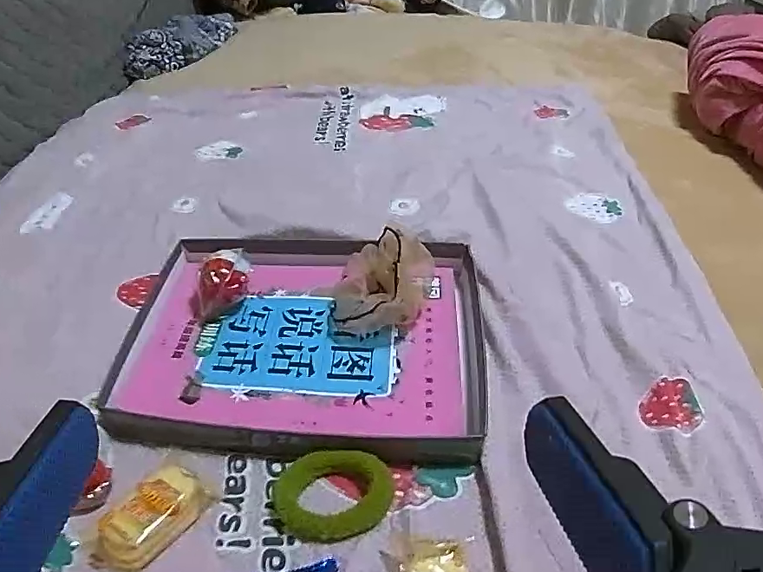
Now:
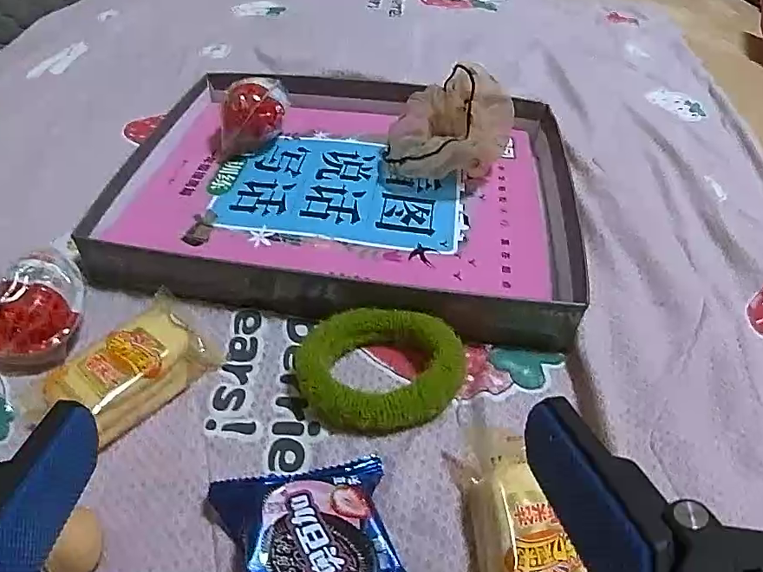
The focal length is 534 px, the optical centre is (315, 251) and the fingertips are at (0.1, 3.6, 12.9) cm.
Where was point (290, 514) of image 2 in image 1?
out of view
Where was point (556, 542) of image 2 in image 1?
out of view
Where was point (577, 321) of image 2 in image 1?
[481, 444]
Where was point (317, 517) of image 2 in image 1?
out of view
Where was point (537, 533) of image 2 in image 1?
out of view
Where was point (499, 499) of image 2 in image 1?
out of view
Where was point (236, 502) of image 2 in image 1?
out of view
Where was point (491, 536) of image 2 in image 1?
out of view
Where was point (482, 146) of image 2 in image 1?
[409, 299]
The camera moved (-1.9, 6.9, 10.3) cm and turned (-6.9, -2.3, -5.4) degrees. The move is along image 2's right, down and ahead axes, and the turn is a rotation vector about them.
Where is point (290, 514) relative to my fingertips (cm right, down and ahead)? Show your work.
Match in image 1: out of view, so can't triangulate
Depth by eye ≈ 18.0 cm
Right of the camera ≈ -0.9 cm
Down from the camera ≈ 9.7 cm
Offset = (right, down, depth) - fingertips = (-0.9, 9.7, 18.0) - (0.1, 3.6, 12.9) = (-1.0, 6.1, 5.1) cm
Is that point where the fingertips would close? no
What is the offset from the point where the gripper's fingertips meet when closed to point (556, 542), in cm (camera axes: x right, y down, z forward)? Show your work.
Match in image 1: out of view, so can't triangulate
Depth by eye ≈ 16.2 cm
Right of the camera ≈ 9.0 cm
Down from the camera ≈ 10.8 cm
Offset = (right, down, depth) - fingertips = (9.0, 10.8, 16.2) - (0.1, 3.6, 12.9) = (8.9, 7.2, 3.3) cm
Is that point where the fingertips would close? no
